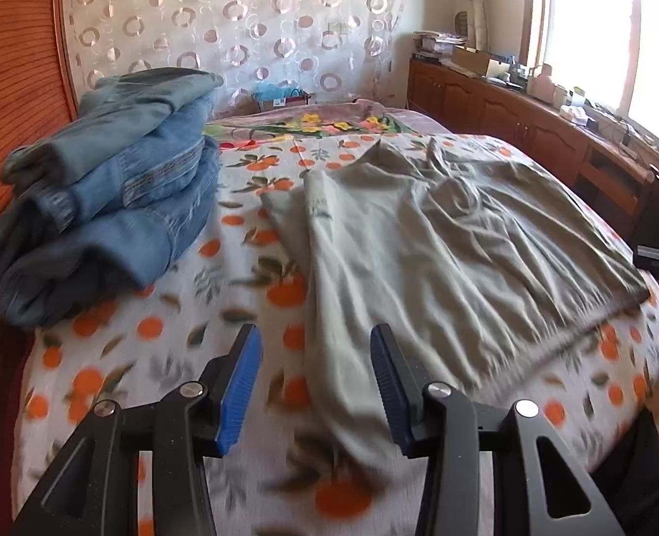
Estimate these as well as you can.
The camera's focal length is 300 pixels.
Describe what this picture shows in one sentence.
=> Two dark gripper jaws reach over a bed with a patterned sheet, where a greyish-green garment lies spread out beside a stack of folded clothes, with a wooden cabinet and a bright window behind.
Are the camera and the surface at (447, 315) separated by more than 0.1 m?
=> yes
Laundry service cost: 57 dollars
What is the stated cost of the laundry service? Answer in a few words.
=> 57 dollars
Out of the orange-print bedspread at (136, 332) and the surface at (257, 505), which one is the farther away?
=> orange-print bedspread at (136, 332)
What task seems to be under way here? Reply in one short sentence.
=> Clothes seem to be getting folded and stacked on a bed.
How far into the scene is the surface at (380, 449), counting from the camera in meters? Roughly is fine.
=> 0.14
How far from the camera would you say the surface at (148, 246) is in meters? Roughly is fine.
=> 0.18
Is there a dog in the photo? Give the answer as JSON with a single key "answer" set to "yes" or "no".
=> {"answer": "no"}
